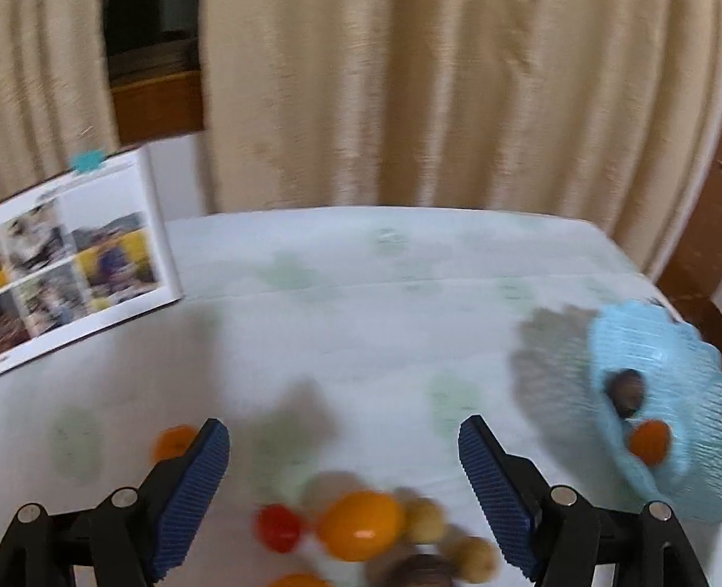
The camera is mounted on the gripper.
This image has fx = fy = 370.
Q1. Tell me the distance from the viewpoint to the spot at (460, 332). [centimetres]
A1. About 30.4 centimetres

Q2. How far back from the lens is the spot at (265, 272) in centimetres?
A2. About 34.2 centimetres

Q3. Which is closest to the camera between the spot at (175, 482) and the spot at (537, 149)?
A3. The spot at (175, 482)

Q4. Which is further off, the spot at (622, 241) or the spot at (380, 282)?
A4. The spot at (622, 241)

